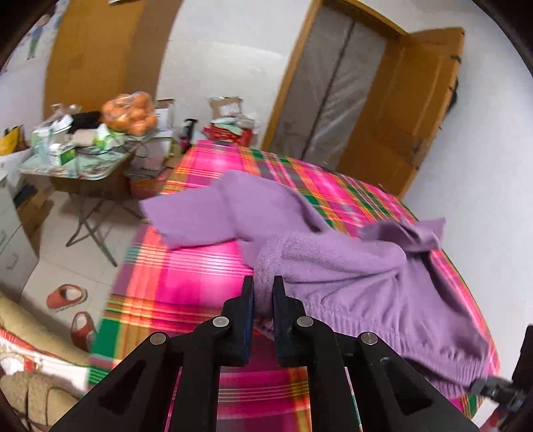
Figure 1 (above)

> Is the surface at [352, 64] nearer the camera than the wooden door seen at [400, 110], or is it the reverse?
the wooden door seen at [400, 110]
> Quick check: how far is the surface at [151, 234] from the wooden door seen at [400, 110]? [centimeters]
159 centimetres
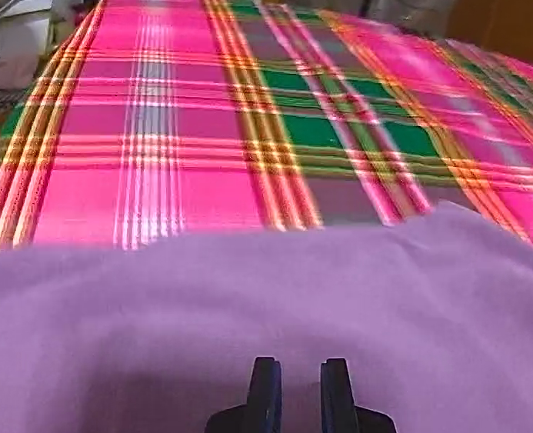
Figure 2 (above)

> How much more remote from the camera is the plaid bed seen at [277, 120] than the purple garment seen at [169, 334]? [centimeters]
16 centimetres
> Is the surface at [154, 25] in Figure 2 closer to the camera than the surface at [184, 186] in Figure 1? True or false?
false
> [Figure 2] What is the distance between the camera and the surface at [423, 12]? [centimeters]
186 centimetres
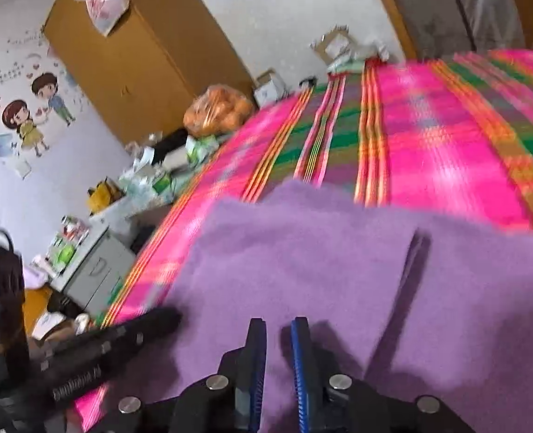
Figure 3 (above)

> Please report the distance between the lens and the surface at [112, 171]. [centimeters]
176 centimetres
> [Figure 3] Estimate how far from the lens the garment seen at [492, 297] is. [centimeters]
10 centimetres
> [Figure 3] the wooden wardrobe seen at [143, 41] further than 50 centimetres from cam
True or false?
true
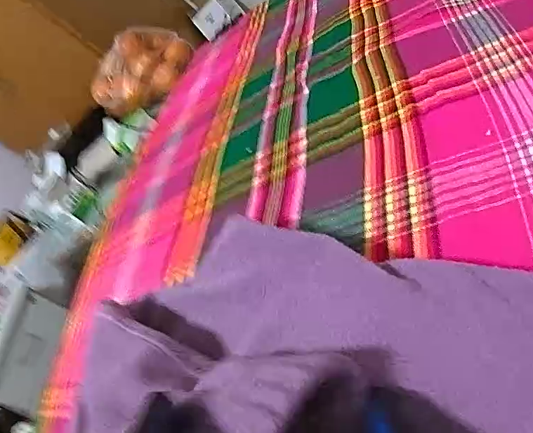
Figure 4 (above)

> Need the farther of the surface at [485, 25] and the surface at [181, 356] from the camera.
the surface at [485, 25]
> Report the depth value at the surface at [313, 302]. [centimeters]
15 centimetres
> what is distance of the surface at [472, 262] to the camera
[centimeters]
13 centimetres
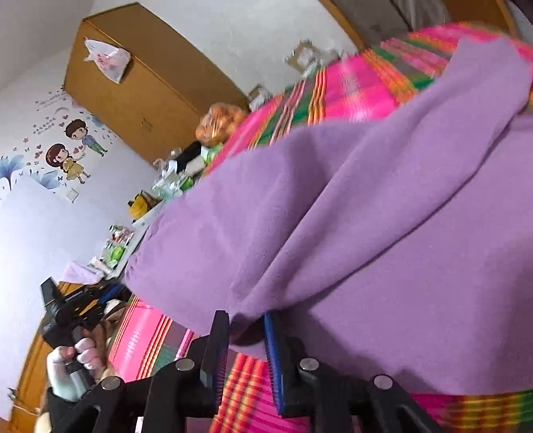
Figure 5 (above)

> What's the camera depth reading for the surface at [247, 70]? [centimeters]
163 centimetres
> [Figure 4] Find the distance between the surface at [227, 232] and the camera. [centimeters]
19 centimetres
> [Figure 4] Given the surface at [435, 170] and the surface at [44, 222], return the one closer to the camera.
the surface at [435, 170]
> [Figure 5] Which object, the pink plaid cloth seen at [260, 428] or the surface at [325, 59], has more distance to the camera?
the surface at [325, 59]
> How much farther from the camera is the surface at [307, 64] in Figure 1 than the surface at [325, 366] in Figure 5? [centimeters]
128 centimetres
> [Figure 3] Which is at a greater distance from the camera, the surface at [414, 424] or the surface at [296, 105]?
the surface at [296, 105]
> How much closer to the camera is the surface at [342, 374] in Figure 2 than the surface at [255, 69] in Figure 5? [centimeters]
150 centimetres
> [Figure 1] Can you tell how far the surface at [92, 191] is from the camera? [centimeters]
108 centimetres
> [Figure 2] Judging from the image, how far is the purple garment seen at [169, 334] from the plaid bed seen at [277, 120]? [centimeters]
20 centimetres
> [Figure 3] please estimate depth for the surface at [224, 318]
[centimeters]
17 centimetres
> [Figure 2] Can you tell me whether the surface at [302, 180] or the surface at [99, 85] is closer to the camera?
the surface at [302, 180]
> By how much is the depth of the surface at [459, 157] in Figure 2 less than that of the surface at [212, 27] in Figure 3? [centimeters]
115 centimetres
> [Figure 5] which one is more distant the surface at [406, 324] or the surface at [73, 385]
the surface at [73, 385]
